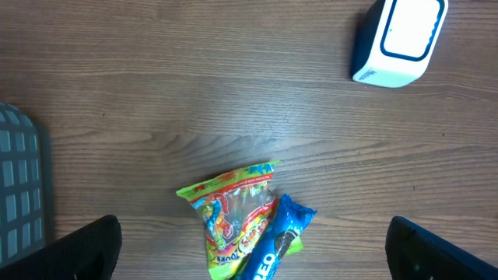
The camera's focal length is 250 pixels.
how far left or right do the fingers have to go to be in line with the gummy bag located at x=232, y=199
Answer in millimeters. Roughly is fine. Answer: 23 to the left
what in-plane offset gets the end effector aligned with the white barcode scanner in the wrist cam view
Answer in millimeters. Roughly is fine. Answer: 201 to the right and 50 up
would 300 millimeters of forward travel leave the gripper short of the blue Oreo pack
Write 1 for yes and 0 for no. Answer: 0
